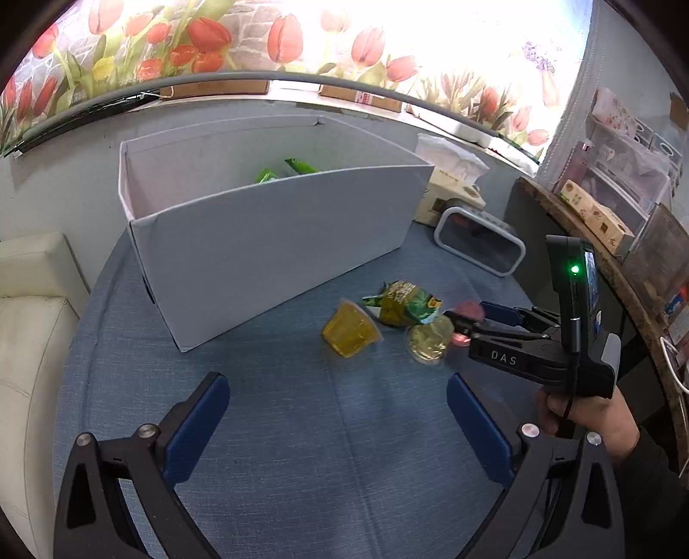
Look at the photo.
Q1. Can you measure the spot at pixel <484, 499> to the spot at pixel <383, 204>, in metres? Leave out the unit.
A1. 0.280

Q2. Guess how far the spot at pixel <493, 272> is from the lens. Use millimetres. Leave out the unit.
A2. 352

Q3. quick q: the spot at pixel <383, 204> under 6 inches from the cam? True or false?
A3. False.

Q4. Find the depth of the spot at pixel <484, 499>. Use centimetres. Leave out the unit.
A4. 14.3

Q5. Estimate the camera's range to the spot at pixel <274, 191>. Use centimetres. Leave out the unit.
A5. 14.4

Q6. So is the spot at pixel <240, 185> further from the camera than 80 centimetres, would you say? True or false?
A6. False.

